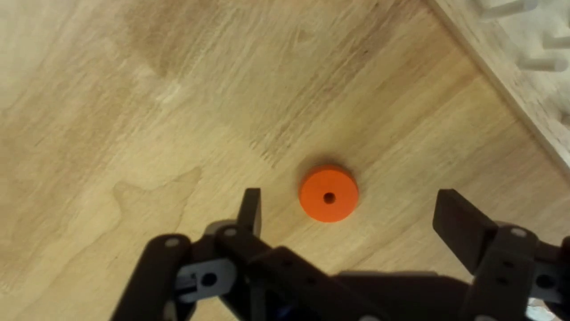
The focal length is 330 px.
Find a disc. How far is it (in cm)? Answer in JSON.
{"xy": [318, 198], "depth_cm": 20.0}
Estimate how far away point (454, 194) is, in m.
0.15
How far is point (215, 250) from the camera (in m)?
0.11
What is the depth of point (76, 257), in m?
0.24
